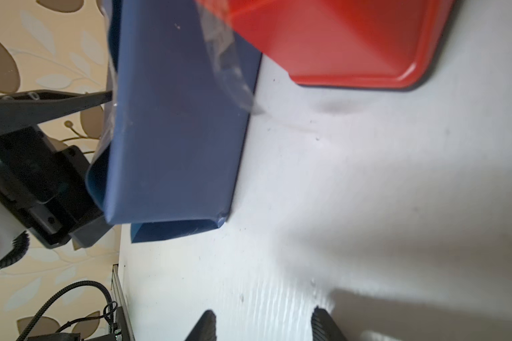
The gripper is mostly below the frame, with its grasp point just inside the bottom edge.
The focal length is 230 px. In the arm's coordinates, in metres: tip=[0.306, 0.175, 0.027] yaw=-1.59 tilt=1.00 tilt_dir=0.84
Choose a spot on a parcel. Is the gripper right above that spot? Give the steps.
Parcel: pixel (174, 139)
Spot straight below the gripper: (296, 312)
Error right in the image: about -0.048 m
Error up in the image: about 0.083 m
Image right, in the arm's axes = (cos(yaw), sin(yaw)) = (cos(-1.59), sin(-1.59)) = (-0.019, -1.000)
Image up, in the arm's axes = (-sin(yaw), cos(yaw)) = (1.000, -0.019)
Move = error right * image right + error up * image up = -0.048 * (-0.019, -1.000) + 0.083 * (1.000, -0.019) = (0.084, 0.046) m
Target = tip + move = (0.306, 0.175) + (0.084, 0.046) = (0.390, 0.221) m
Length of the move = sqrt(0.084^2 + 0.046^2) = 0.096 m
Lined up (within 0.02 m)? 0.096 >= 0.02, so no
